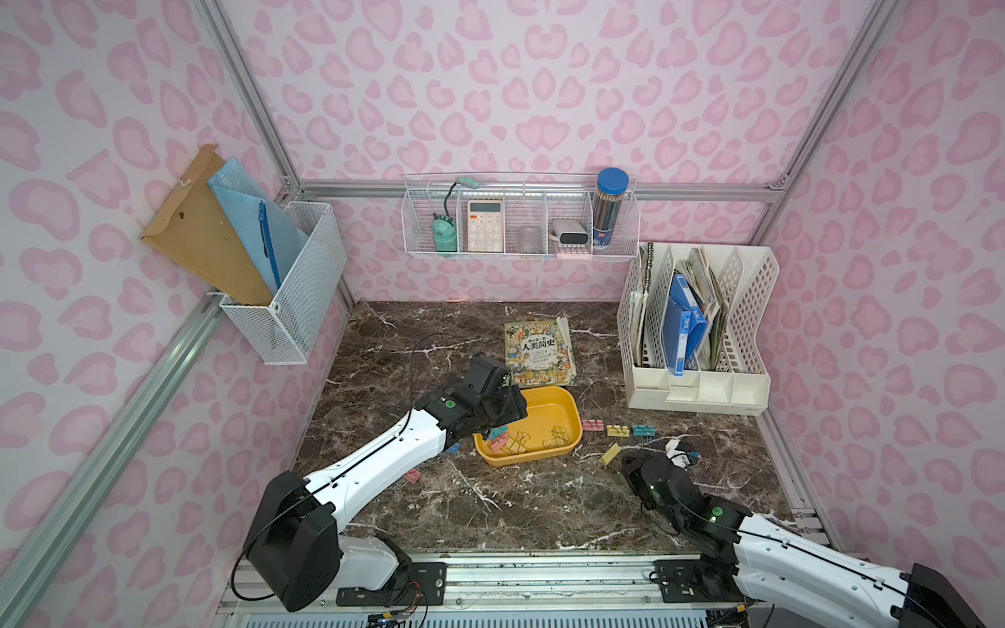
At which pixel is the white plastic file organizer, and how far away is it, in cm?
(692, 315), 87.9 cm
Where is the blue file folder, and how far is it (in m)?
(684, 323), 0.882 m
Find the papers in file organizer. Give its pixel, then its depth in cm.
(699, 272), 93.9 cm
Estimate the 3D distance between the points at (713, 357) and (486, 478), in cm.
64.7
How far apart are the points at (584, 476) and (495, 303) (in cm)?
59.8
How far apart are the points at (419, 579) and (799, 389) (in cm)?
96.8
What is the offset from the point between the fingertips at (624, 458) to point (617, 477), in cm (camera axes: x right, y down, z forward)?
-0.9, 5.0, 2.4
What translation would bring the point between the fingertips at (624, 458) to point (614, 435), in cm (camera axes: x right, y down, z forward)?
-0.2, -3.2, 7.5
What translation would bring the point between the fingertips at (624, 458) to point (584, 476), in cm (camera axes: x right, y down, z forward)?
-8.1, 4.9, 2.9
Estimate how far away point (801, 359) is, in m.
0.96
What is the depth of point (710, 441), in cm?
93.5
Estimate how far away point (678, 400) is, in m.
0.98
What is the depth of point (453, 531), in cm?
81.1
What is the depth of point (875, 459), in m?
0.76
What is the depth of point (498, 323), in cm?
118.5
